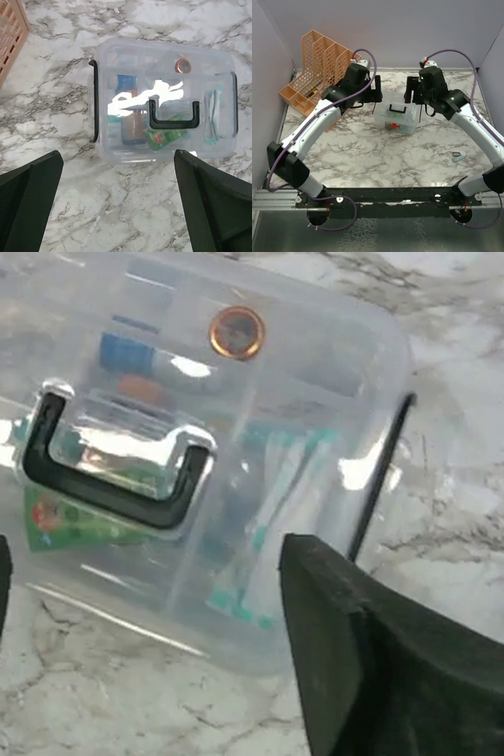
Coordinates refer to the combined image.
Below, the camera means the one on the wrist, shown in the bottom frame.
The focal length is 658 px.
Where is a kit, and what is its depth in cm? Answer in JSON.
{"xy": [139, 447], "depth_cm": 28.6}
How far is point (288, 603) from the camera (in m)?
0.141
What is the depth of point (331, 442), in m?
0.277
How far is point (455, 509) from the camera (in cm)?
38.7
